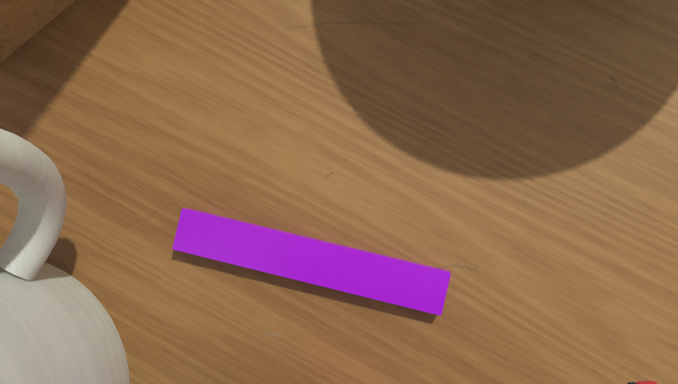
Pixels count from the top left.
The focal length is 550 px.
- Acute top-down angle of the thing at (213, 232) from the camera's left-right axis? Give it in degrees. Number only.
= 13
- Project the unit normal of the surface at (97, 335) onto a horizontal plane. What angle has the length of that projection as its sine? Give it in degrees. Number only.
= 82
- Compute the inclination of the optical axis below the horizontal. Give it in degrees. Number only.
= 85
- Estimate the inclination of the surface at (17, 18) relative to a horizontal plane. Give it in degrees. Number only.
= 90
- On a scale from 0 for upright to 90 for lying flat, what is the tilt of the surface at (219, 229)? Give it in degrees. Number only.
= 90
